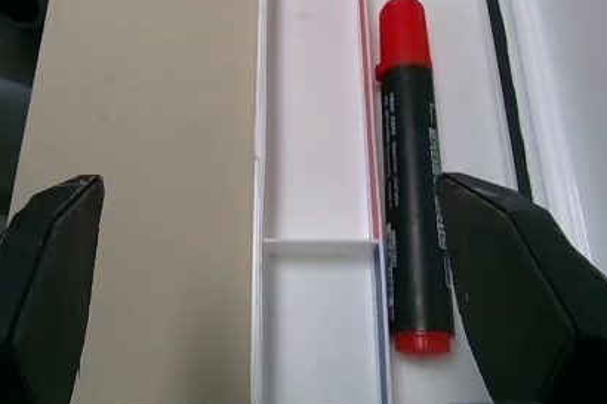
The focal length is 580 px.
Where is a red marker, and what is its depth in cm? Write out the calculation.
Pixel: (419, 273)
Edges: (385, 177), (439, 173)
Apparent size = √((439 - 385)² + (177 - 173)²) = 54 px
Actual size ≈ 1.6 cm
Depth = focal length · actual size / apparent size = 580 · 1.6 / 54 = 17.2 cm
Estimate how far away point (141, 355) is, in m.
0.18
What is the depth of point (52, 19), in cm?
24.7
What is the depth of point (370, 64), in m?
0.21
